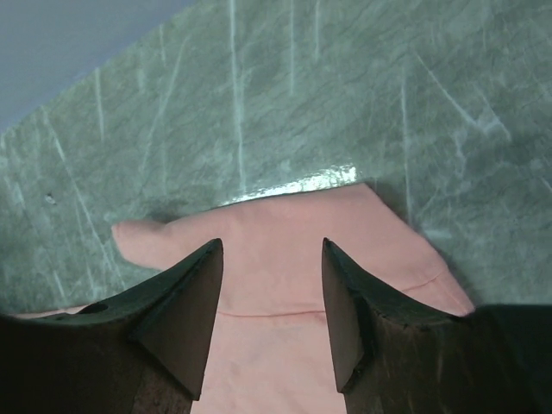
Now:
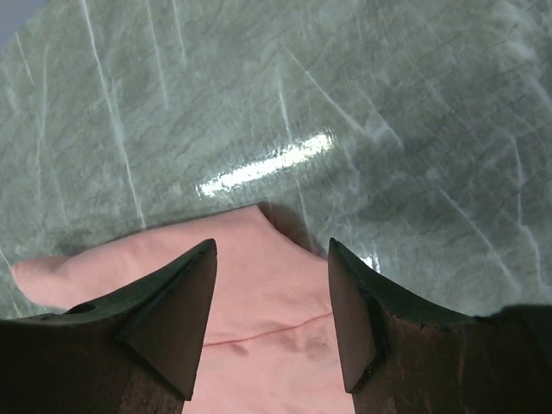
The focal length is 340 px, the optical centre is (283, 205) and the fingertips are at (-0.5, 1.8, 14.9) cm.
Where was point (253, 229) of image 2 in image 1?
[358, 203]
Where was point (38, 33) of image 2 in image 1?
[182, 25]
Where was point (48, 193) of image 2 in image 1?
[153, 164]
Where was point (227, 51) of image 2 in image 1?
[358, 50]
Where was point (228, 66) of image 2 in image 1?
[358, 63]
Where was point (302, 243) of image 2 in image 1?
[404, 219]
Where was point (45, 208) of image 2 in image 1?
[146, 178]
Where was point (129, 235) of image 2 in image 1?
[229, 206]
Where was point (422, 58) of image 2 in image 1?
[538, 65]
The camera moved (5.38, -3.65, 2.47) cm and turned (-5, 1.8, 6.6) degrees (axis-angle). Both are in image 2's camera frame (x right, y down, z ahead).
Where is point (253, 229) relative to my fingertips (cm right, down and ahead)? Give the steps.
In image 1: (358, 203)
Lens distortion: small
Corrected for the turn = (358, 203) rotated by (5, -1.8, -6.6) degrees = (345, 165)
Disparity in x = 345 − 253 = 92 px
Pixels from centre = 345 − 283 = 62 px
Depth = (focal length × move right − pixels from centre × move ahead) ÷ disparity = (340 × 5.38 − 62 × 2.47) ÷ 92 = (1829.2 − 153.14) ÷ 92 = 1676.06 ÷ 92 = 18.2 cm
Right of the camera = (x − centre x) × depth ÷ focal length = (253 − 283) × 18.2 ÷ 340 = -1.6 cm
Down from the camera = (y − centre y) × depth ÷ focal length = (229 − 205) × 18.2 ÷ 340 = 1.3 cm
Offset = (right, down, depth) − fingertips = (-1.6, 1.3, 18.2) − (-0.5, 1.8, 14.9) = (-1.1, -0.5, 3.3) cm
Between the fingers? no
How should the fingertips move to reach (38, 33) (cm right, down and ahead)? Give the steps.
In image 1: (182, 25)
Lens distortion: small
Corrected for the turn = (182, 25) rotated by (5, -1.8, -6.6) degrees = (142, -3)
Disparity in x = 142 − 38 = 104 px
Pixels from centre = 142 − 283 = -141 px
Depth = (focal length × move right − pixels from centre × move ahead) ÷ disparity = (340 × 5.38 − (-141) × 2.47) ÷ 104 = (1829.2 − (-348.27)) ÷ 104 = 2177.47 ÷ 104 = 20.9 cm
Right of the camera ≈ -15.2 cm
Down from the camera ≈ -10.7 cm
Offset = (right, down, depth) − fingertips = (-15.2, -10.7, 20.9) − (-0.5, 1.8, 14.9) = (-14.7, -12.5, 6.0) cm
Between the fingers? no
